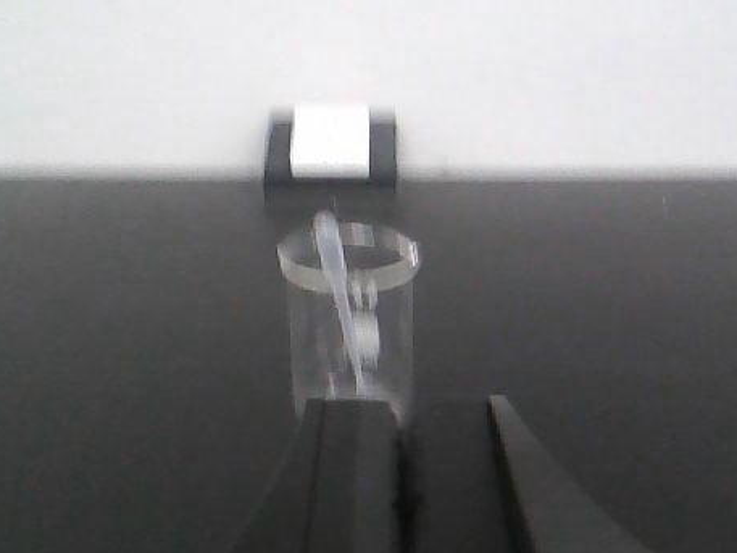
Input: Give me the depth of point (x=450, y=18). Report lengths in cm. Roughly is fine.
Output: 87 cm
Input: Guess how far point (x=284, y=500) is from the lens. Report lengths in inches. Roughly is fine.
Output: 4 in
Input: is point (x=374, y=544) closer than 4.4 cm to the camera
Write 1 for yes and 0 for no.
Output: 0
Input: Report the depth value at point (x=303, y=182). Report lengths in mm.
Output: 872 mm
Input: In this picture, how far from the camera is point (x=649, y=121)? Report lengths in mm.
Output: 909 mm
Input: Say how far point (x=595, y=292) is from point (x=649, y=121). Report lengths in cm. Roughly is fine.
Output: 38 cm
